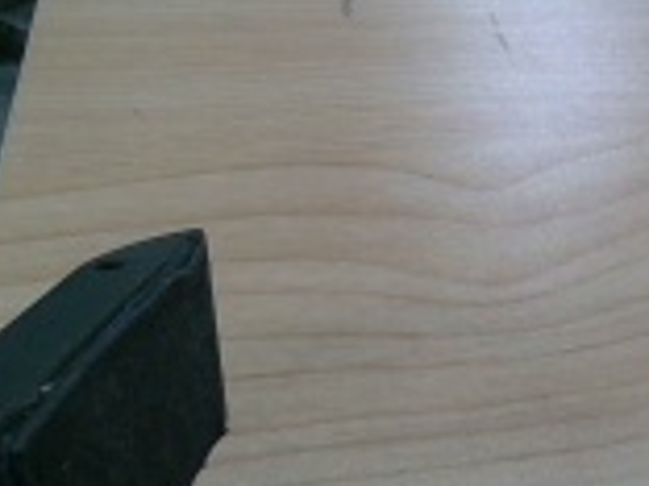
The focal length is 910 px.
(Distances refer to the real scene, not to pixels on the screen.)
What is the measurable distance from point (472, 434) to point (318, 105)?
0.087 meters

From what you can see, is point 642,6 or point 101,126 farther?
point 642,6

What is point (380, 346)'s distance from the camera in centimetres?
15.0

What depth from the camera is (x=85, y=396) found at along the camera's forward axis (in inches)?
3.02

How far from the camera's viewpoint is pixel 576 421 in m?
0.136

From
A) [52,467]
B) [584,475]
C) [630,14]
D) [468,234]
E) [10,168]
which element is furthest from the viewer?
[630,14]

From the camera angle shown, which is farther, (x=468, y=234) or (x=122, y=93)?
(x=122, y=93)

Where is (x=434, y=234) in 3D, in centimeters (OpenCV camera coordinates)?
(2.1, -0.2, 16.7)

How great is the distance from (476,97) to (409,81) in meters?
0.015

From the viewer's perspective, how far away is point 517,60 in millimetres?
204

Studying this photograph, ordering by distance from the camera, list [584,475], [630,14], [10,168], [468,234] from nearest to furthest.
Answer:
[584,475]
[468,234]
[10,168]
[630,14]

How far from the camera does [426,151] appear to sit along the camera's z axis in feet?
0.604

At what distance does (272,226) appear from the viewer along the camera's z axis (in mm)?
172

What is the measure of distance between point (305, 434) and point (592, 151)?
86mm

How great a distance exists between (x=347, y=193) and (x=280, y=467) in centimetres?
6.0

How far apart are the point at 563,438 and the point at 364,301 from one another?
0.042 m

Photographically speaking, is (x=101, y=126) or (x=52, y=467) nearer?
(x=52, y=467)

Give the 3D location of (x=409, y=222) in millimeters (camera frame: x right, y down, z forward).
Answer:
(16, -4, 170)

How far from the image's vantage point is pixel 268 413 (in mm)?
143

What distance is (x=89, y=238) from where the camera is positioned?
0.173 metres

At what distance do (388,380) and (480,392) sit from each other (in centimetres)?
1.5

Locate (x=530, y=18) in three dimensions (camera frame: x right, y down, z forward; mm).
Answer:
(50, -55, 217)

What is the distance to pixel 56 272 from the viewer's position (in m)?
0.167
